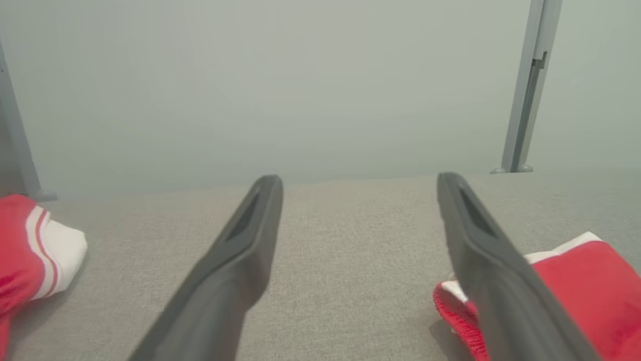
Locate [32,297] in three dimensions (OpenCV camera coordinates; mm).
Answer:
(-194, 79, 286)

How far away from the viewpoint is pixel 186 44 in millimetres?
672

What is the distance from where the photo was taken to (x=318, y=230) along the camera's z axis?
39.7 cm

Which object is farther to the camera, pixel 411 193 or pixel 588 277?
pixel 411 193

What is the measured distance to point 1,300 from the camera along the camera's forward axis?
0.27 meters

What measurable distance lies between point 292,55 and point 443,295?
545 millimetres

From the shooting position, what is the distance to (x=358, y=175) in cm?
81.2

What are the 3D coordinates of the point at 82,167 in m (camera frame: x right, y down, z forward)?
(-0.430, -0.025, 0.753)

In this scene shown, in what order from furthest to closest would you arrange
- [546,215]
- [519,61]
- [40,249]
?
[519,61]
[546,215]
[40,249]

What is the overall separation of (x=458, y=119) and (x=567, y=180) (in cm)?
30.4

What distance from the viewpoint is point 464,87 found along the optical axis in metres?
0.75

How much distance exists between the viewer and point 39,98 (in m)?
0.69

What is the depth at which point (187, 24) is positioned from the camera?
65.7 cm

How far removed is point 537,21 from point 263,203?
0.82 metres

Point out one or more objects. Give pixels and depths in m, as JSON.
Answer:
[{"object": "folded garment", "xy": [614, 322], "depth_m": 0.227}]

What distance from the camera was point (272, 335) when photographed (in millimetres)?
280

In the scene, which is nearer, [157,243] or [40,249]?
[40,249]

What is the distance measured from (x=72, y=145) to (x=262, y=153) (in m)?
0.33
